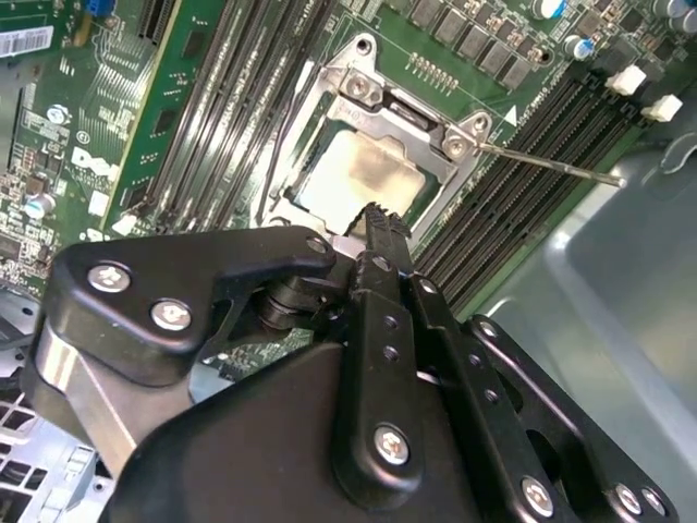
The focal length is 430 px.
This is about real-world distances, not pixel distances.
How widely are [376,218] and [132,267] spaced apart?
0.096 meters

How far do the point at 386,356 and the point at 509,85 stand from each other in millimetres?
130

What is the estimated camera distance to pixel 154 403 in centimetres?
6.6

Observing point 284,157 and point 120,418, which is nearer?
point 120,418

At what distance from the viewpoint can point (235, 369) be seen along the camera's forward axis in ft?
0.829

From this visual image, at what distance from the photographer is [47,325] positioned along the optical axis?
0.068m

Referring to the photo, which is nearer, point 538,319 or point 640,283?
point 640,283

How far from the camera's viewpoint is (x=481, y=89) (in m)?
0.168

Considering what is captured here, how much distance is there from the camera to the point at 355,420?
64 millimetres

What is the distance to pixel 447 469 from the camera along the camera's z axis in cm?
7.1

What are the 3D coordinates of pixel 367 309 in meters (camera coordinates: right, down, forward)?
(0.005, 0.011, 0.093)

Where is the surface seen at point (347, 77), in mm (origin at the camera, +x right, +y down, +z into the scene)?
(1, -68, 162)

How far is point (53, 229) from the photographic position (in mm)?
200

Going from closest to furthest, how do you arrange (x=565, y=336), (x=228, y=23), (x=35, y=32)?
(x=35, y=32), (x=228, y=23), (x=565, y=336)

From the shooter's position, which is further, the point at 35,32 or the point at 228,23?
the point at 228,23

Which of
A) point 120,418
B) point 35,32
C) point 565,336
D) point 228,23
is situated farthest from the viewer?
point 565,336

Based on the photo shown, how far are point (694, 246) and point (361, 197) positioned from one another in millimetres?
121

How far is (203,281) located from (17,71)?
10.9 centimetres

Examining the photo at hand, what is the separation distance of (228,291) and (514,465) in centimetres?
6.1

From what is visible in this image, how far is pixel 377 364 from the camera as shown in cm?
7.8

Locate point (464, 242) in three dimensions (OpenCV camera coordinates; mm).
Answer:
(56, -8, 205)

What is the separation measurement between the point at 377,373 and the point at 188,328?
3.3 centimetres

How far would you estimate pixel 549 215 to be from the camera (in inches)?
7.79
